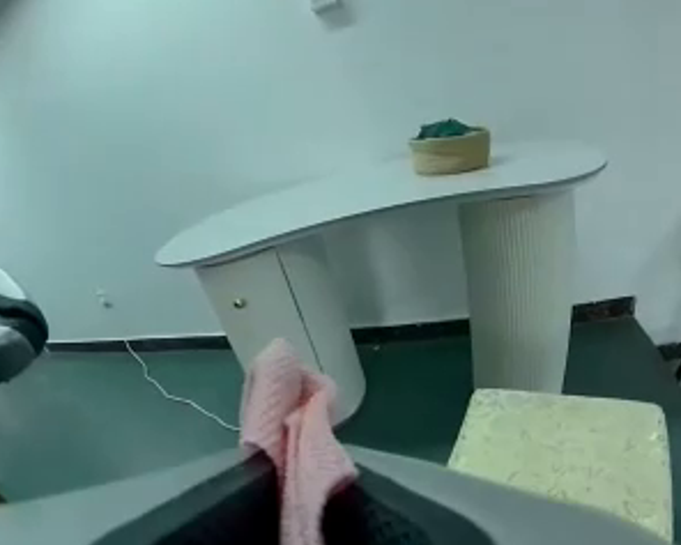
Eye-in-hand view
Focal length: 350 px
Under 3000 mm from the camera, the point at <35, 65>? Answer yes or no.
yes
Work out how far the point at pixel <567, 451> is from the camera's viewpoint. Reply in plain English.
From the lens, the point at pixel <567, 451> is about 473 mm away.
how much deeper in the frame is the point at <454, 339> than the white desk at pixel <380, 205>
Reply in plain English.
The additional distance from the camera to the point at <454, 339>, beyond the white desk at pixel <380, 205>, is 726 mm.
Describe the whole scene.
A white desk with a curved top stands against a pale wall on a dark green floor, with a woven-looking basket holding something green on top. In front of it, a gripper holds a pink cloth. A pale yellow patterned surface, perhaps a stool, is at the lower right, and a white cable runs along the floor on the left.
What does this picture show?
A gripper holds a pink cloth in front of a white curved desk that has a small tan basket on it.
